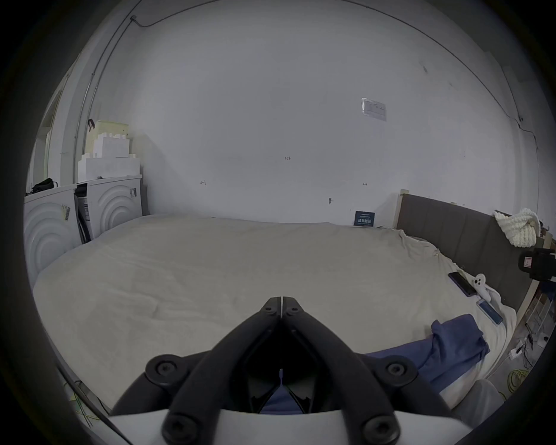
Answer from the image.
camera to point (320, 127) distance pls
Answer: Maybe 108.3 cm.
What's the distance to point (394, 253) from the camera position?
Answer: Looks like 69.2 cm.
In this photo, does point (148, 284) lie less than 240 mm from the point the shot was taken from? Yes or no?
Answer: No
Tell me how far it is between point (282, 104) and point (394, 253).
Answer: The distance is about 121.2 cm.
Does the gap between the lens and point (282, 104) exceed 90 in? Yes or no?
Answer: No
